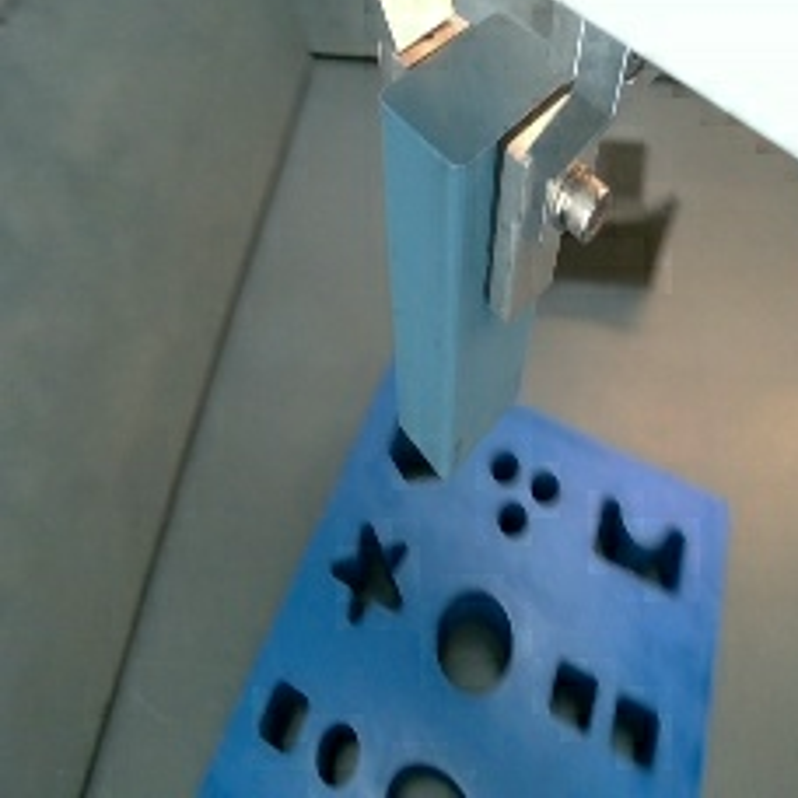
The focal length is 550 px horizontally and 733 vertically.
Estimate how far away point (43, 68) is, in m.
0.374
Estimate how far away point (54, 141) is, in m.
0.372
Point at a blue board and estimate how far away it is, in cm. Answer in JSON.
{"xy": [540, 617], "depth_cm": 30.4}
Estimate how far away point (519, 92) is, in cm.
12.3
